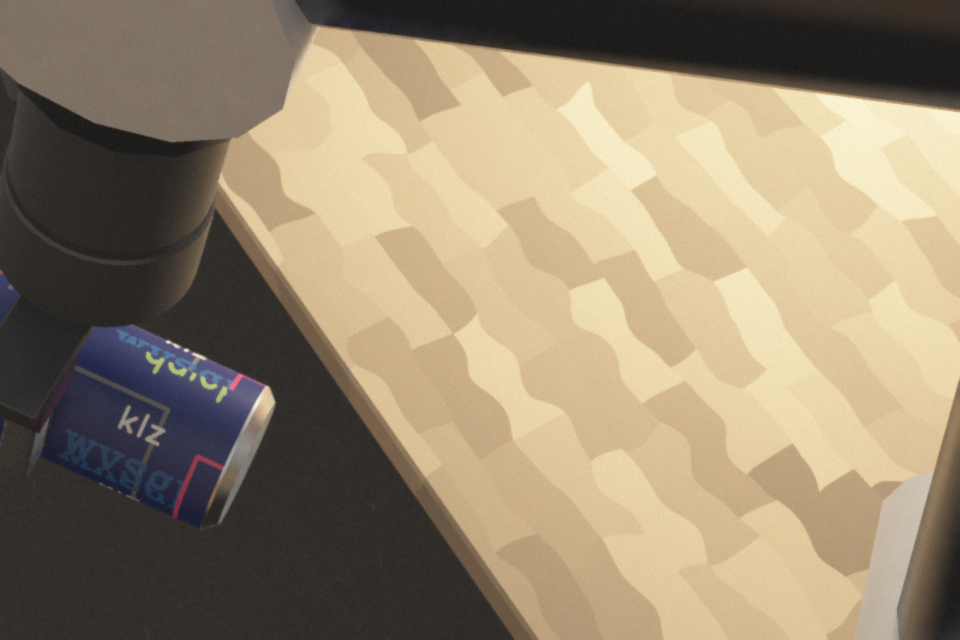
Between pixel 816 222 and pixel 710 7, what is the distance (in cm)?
56.5

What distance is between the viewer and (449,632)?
5.261 feet

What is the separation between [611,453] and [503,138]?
182 mm

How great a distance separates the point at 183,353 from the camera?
644 millimetres

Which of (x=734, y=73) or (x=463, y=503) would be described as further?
(x=463, y=503)

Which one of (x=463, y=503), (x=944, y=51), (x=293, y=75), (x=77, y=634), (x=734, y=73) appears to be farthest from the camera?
(x=77, y=634)

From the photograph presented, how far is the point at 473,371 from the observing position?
2.903 feet

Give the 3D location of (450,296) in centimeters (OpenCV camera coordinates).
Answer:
(-1.4, -1.1, 90.6)

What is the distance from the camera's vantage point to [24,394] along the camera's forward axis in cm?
55.4

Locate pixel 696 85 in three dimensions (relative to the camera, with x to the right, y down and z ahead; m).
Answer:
(0.109, -0.118, 0.973)

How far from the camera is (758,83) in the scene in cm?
39.7

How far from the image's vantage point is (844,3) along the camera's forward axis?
360 millimetres

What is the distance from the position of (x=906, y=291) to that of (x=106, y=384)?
0.430 meters

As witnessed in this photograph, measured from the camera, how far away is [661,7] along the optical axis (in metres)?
0.383

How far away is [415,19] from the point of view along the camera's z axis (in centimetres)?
42.4

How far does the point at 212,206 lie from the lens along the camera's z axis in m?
0.573

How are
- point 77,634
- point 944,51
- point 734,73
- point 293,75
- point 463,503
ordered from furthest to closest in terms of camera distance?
point 77,634, point 463,503, point 293,75, point 734,73, point 944,51

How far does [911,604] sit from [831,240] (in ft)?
1.215

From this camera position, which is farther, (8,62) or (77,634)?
(77,634)

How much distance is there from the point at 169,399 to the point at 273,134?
0.350 metres

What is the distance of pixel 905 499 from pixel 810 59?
0.296 metres

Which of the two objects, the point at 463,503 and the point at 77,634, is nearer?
the point at 463,503

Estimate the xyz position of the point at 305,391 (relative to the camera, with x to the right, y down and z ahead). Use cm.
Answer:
(-15.6, 6.4, 172.5)
